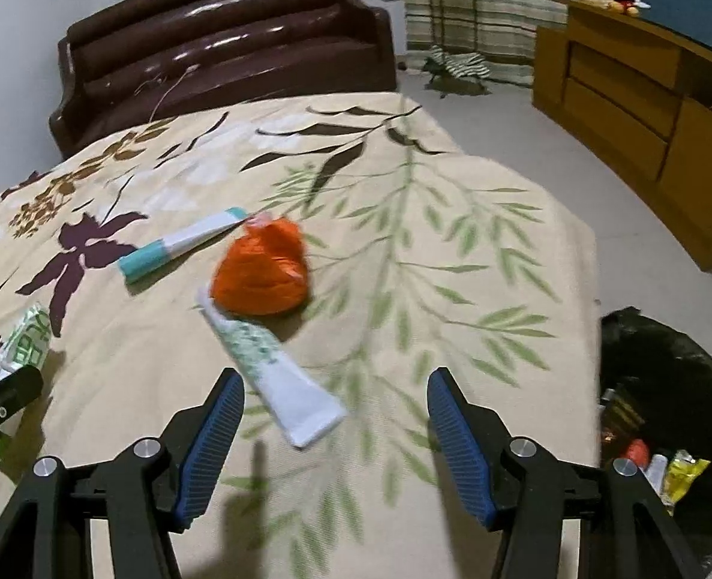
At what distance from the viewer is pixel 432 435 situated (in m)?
0.12

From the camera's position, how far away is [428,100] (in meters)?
1.85

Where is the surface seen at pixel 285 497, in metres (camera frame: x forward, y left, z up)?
(0.116, 0.024, -0.074)

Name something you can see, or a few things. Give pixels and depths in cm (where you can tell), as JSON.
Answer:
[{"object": "teal-and-white tube", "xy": [183, 245], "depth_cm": 20.5}, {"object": "orange crumpled bag", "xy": [261, 272], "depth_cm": 15.0}, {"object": "wooden cabinet", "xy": [654, 119]}, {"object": "brown sofa", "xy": [228, 47], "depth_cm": 172.4}, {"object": "white-and-green tube", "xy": [276, 368], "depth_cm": 14.6}, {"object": "black-lined trash bin", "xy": [678, 437]}]

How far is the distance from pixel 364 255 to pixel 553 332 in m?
0.10

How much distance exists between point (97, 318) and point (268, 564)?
0.552ft

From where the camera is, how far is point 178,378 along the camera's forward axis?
0.15 m

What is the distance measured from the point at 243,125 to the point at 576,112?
65.26 inches

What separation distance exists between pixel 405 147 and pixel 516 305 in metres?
0.18

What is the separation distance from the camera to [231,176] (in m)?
0.27

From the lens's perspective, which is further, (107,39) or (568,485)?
(107,39)

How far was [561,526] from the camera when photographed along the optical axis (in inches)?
2.00

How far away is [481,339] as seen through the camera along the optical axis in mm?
148

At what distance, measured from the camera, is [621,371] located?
0.27 meters

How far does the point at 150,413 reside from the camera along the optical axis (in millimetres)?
141

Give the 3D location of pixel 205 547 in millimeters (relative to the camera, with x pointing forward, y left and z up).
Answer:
(102, 53, -94)

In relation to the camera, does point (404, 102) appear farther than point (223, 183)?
Yes

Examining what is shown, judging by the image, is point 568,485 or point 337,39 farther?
point 337,39
